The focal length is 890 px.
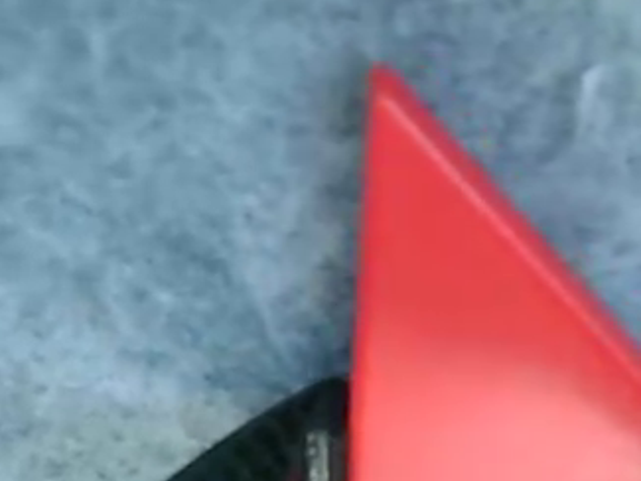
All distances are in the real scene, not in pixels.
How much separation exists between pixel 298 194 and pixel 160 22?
0.079 ft

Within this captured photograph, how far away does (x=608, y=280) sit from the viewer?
104 mm

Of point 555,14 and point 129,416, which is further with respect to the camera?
point 129,416

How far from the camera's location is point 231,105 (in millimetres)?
100

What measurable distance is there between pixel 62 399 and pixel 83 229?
2.7cm

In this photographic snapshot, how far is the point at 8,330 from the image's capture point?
0.392 feet

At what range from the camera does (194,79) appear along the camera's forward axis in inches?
3.90

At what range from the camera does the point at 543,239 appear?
0.328 ft

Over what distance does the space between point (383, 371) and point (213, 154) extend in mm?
32

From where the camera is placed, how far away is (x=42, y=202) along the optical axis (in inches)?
4.30

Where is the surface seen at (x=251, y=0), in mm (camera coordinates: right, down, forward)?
(-7, -25, 94)

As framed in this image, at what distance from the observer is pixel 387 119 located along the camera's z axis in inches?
3.54

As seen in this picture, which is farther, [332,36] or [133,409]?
[133,409]

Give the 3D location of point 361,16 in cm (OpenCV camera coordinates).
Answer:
(0.4, -2.4, 9.4)

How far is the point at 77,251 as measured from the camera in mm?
112

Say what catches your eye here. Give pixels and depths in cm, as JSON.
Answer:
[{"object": "red triangle", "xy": [488, 363], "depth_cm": 10.1}]

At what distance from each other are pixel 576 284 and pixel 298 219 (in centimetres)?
3.3

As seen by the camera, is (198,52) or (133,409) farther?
(133,409)
